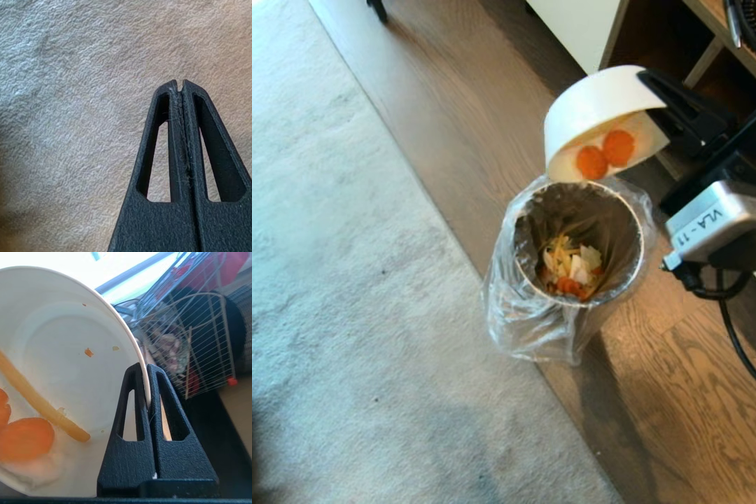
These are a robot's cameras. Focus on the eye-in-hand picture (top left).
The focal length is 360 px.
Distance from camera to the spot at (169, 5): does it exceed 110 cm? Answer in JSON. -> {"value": false}
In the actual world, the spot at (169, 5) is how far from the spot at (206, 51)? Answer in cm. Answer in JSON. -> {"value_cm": 11.0}
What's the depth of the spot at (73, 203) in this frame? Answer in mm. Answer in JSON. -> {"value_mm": 655}
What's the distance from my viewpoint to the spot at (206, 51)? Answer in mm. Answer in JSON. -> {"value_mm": 649}
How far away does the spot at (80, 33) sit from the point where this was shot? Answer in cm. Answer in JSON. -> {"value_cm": 65.8}
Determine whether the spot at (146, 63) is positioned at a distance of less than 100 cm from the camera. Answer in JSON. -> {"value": true}
